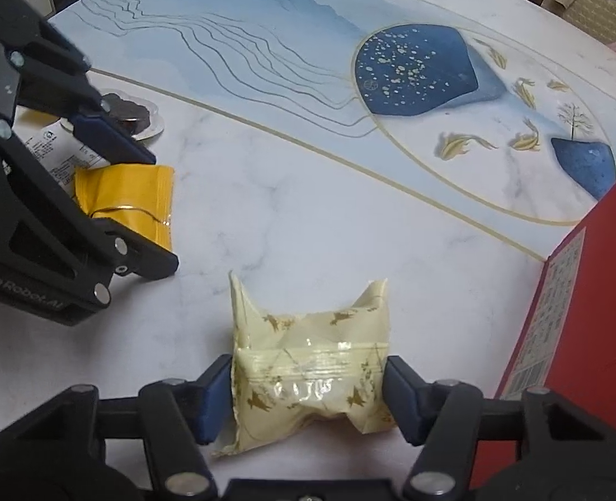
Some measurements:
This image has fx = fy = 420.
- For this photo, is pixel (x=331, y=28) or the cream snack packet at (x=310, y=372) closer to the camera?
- The cream snack packet at (x=310, y=372)
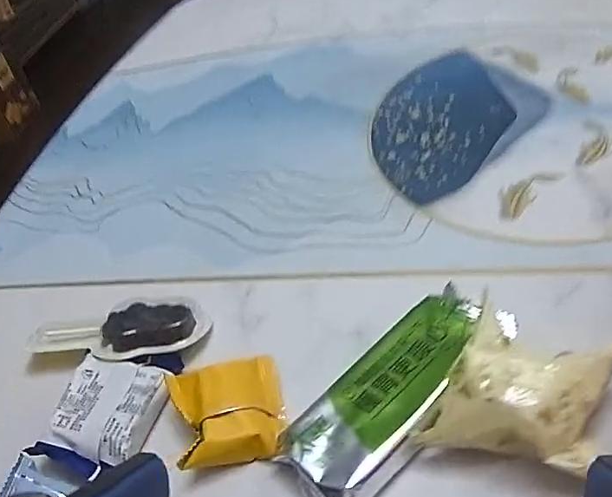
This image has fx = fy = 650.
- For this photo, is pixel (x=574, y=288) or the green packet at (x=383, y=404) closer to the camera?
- The green packet at (x=383, y=404)
